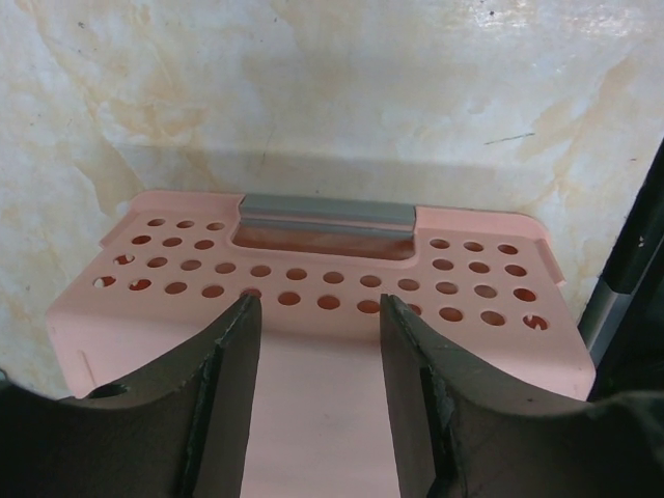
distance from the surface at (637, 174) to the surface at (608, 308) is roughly 3 inches
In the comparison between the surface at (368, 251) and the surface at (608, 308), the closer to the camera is the surface at (368, 251).
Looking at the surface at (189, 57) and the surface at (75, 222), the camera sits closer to the surface at (189, 57).
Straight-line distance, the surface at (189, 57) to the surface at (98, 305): 4 inches.
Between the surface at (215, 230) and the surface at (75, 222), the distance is 4 inches.
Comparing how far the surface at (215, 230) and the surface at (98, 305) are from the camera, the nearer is the surface at (98, 305).
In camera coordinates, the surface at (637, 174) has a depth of 7 inches.
